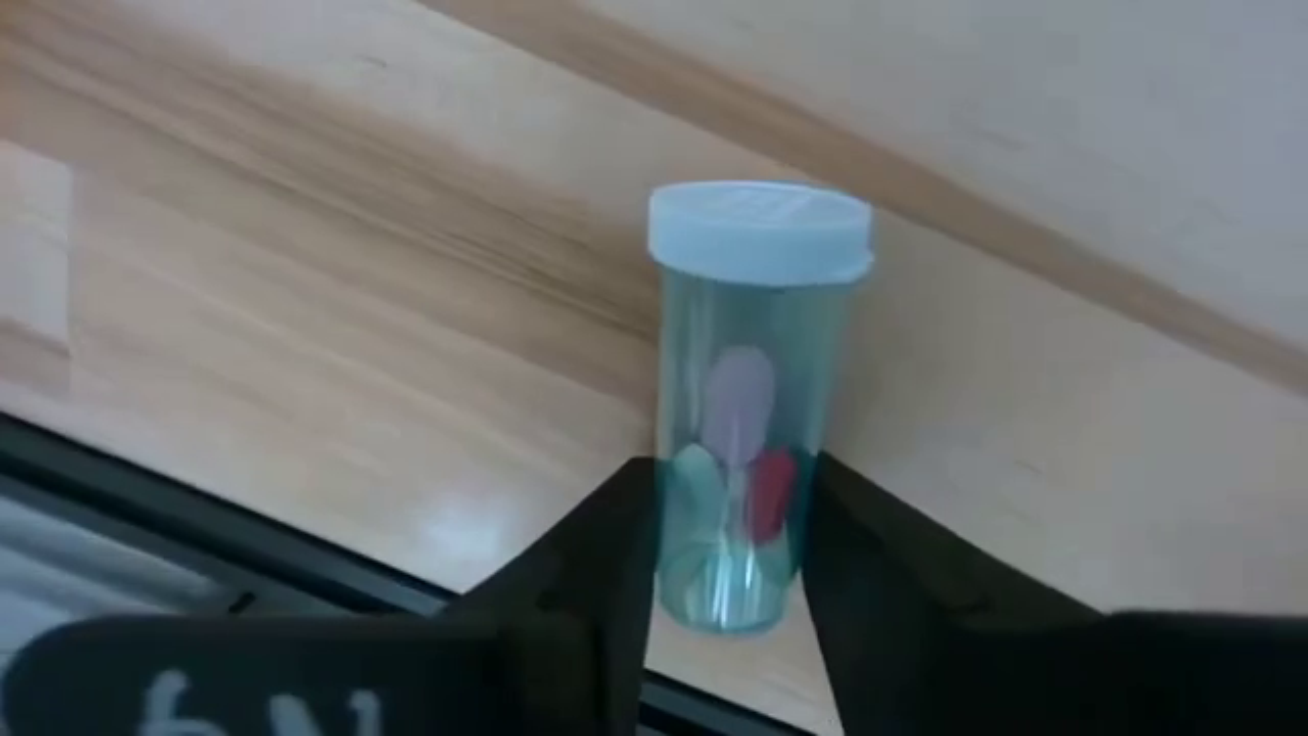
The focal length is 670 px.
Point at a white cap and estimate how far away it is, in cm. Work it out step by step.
Location: (761, 234)
Edges: (648, 234), (871, 234)
Apparent size = 871 - 648 = 223 px
Real size ≈ 2.7 cm
Distance = focal length × real size / apparent size = 670 × 2.7 / 223 = 8.1 cm
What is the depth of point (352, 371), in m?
0.11
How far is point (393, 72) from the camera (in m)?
0.09
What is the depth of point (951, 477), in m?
0.11
